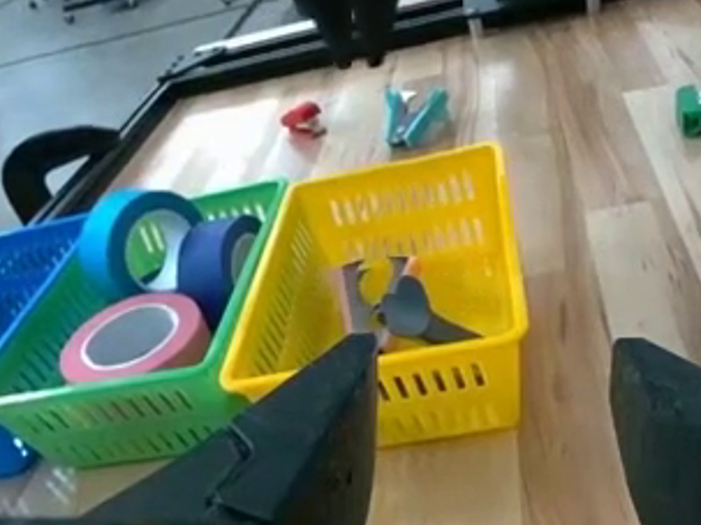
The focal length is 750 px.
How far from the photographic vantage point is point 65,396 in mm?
307

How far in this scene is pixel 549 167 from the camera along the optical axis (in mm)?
454

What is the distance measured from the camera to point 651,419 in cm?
8.8

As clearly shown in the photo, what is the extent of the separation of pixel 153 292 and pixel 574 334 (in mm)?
198

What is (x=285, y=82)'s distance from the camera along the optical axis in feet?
2.436

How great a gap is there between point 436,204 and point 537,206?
0.074 meters

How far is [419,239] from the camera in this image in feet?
1.287

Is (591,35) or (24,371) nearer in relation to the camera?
(24,371)

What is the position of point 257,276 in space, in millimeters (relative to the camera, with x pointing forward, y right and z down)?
(337, -40, 6)

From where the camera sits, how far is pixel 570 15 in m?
0.669

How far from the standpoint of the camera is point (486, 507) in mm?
268

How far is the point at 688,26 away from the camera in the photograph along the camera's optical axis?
57.1 cm

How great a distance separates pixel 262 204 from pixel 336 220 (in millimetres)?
47

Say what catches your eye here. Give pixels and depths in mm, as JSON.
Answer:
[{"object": "green basket", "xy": [33, 417], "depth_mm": 318}]

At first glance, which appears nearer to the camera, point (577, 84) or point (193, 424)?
point (193, 424)

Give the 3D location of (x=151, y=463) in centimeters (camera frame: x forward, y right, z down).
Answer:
(33.7, -8.5, 8.7)

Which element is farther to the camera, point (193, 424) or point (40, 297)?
point (40, 297)

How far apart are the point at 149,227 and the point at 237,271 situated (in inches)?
2.42
